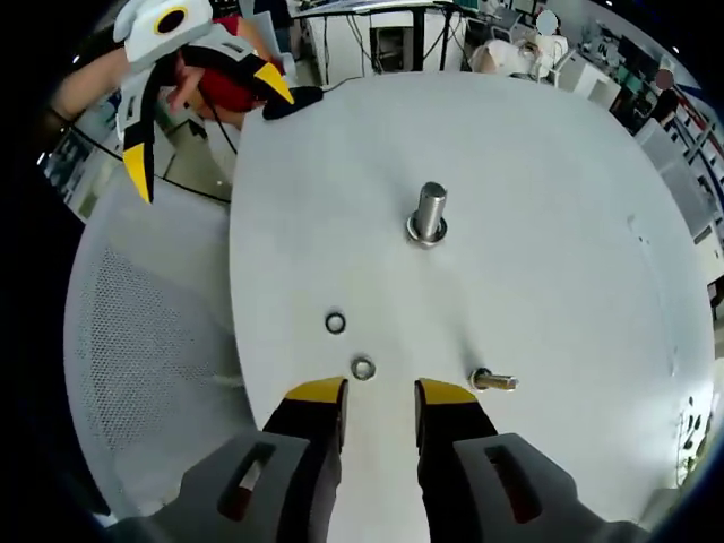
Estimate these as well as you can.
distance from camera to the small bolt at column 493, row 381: 13.3 centimeters.
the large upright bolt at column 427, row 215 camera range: 17.6 centimeters.
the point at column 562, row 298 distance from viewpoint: 18.6 centimeters.
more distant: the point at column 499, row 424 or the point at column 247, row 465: The point at column 499, row 424.
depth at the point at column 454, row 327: 18.9 centimeters.
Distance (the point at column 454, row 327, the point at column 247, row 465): 17.8 centimeters.
